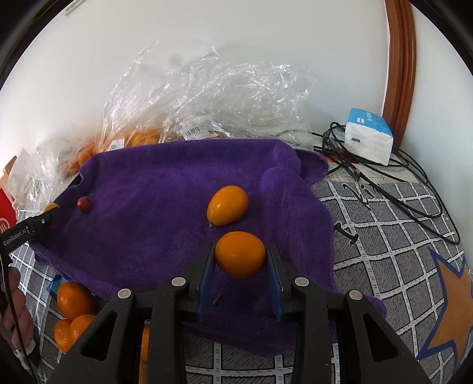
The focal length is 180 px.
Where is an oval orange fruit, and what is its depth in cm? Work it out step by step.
Position in the image: (227, 204)
Edges: (206, 215), (247, 195)
Span in pixels = √((247 − 206)² + (215 − 195)²) = 46 px
Physical span ≈ 4.1 cm
Distance from the camera = focal length × physical span / span in pixels = 180 × 4.1 / 46 = 16.0 cm
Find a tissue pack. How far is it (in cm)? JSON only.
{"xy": [369, 139], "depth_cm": 22.9}
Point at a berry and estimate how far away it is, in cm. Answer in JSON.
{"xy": [84, 204], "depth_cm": 18.6}
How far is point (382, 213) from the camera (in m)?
0.17
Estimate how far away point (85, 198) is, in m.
0.19
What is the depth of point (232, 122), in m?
0.27
